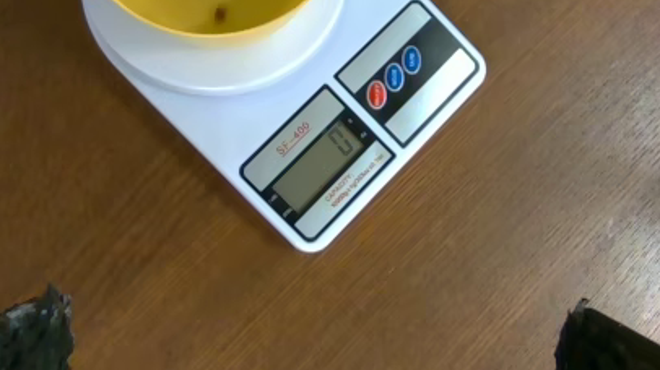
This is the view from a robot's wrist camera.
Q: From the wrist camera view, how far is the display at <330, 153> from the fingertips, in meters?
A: 0.194
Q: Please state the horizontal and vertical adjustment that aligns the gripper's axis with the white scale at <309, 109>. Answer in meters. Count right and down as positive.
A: -0.007, 0.037
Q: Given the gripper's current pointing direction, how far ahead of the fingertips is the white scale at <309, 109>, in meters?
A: 0.195
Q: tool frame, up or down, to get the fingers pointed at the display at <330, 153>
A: down
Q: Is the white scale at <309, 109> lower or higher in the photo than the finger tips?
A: higher
